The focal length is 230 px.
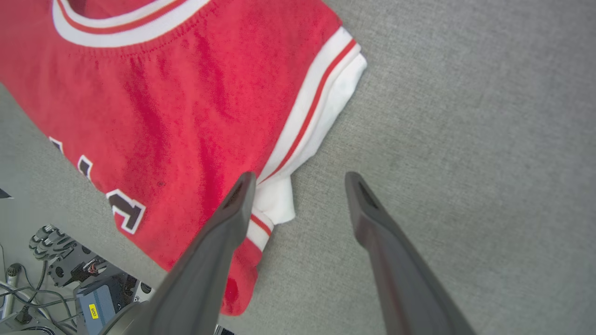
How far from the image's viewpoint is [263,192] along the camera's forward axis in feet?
0.494

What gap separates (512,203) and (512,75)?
0.079 metres

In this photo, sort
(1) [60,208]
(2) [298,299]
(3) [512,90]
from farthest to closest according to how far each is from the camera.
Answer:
(1) [60,208], (2) [298,299], (3) [512,90]

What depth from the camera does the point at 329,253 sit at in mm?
159

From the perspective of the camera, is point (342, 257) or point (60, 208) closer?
point (342, 257)

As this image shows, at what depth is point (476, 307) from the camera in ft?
0.490

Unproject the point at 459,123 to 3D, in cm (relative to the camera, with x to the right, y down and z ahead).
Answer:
(10.0, -2.6, 13.8)

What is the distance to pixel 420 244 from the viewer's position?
149mm

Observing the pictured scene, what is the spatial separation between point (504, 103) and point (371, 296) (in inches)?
6.02

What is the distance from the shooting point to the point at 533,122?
5.21 inches

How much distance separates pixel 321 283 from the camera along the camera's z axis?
6.47 inches

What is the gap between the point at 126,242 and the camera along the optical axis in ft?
0.621

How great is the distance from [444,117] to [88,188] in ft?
0.918

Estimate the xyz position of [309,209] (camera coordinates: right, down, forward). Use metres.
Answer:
(0.009, 0.030, 0.156)

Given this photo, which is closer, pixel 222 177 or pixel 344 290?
pixel 222 177

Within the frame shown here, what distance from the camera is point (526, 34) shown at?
0.425ft

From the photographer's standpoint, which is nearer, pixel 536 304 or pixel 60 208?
pixel 536 304

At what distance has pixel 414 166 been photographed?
0.471 feet

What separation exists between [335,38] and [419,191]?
10.7 cm

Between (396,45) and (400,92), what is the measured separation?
1.16 inches

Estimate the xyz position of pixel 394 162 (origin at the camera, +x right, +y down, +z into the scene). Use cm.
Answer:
(6.2, -0.2, 14.5)

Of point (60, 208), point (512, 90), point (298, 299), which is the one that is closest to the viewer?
point (512, 90)

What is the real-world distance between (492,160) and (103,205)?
29.5 centimetres
